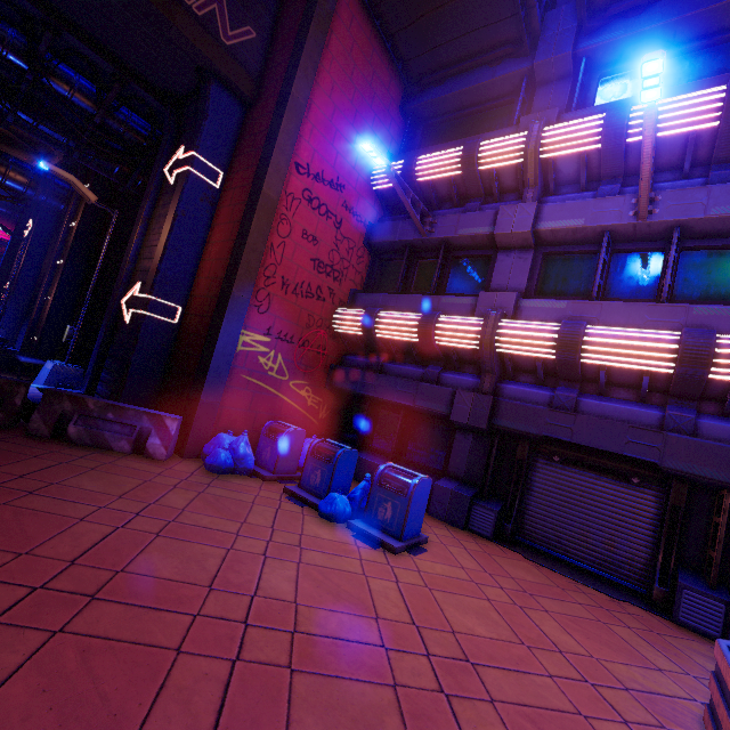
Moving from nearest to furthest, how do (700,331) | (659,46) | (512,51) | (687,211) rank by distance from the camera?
(700,331) < (687,211) < (659,46) < (512,51)

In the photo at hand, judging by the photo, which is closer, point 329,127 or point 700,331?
point 700,331

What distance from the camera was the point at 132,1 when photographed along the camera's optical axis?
7898mm

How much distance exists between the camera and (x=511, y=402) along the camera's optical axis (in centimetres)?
804

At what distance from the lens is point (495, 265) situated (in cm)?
941

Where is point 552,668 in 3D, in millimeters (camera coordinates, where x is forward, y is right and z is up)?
(3832, 1970, -3191)

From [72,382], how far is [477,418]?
1112cm

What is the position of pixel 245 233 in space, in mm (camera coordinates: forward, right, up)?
(8375, -2735, 3023)

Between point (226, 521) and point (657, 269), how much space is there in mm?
9461

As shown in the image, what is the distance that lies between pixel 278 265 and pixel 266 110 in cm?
415

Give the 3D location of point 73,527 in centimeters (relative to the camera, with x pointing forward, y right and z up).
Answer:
(415, -332, -185)

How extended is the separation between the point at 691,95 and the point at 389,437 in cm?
966

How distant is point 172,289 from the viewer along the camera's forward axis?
30.7 feet

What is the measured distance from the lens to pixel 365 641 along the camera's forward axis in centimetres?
350

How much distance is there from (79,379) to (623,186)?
48.8 feet

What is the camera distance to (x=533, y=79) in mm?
9844

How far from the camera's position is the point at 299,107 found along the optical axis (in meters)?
8.84

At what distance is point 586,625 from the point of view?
16.4 feet

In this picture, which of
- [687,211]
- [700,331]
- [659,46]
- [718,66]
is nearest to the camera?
[700,331]

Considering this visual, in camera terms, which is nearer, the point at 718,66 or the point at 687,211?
the point at 687,211

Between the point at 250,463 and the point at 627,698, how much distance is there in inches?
262

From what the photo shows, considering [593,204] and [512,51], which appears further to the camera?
[512,51]

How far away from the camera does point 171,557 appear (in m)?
4.07
